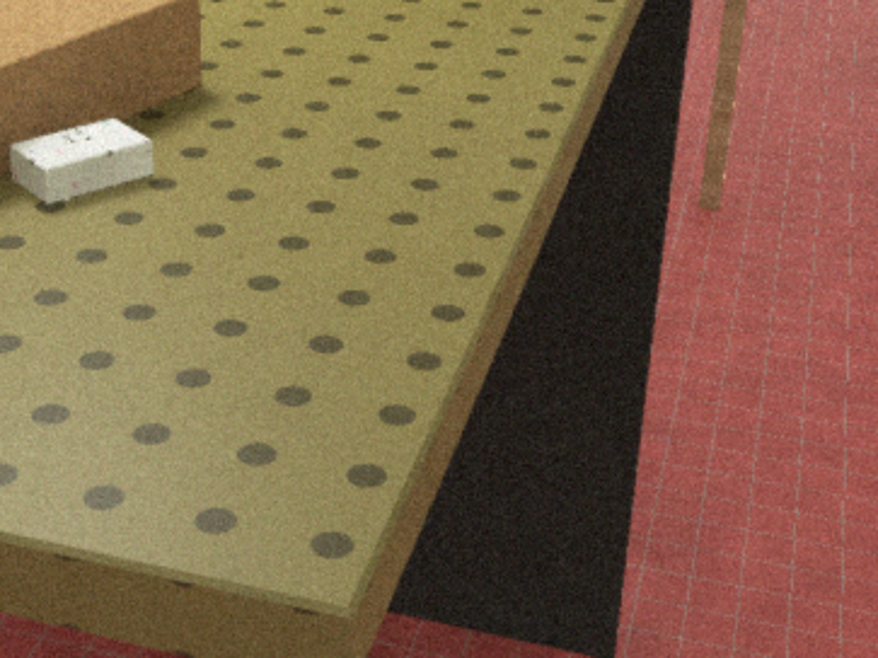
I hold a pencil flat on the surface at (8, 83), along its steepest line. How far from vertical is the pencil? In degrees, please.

0

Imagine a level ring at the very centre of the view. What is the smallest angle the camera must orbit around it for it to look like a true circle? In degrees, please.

60

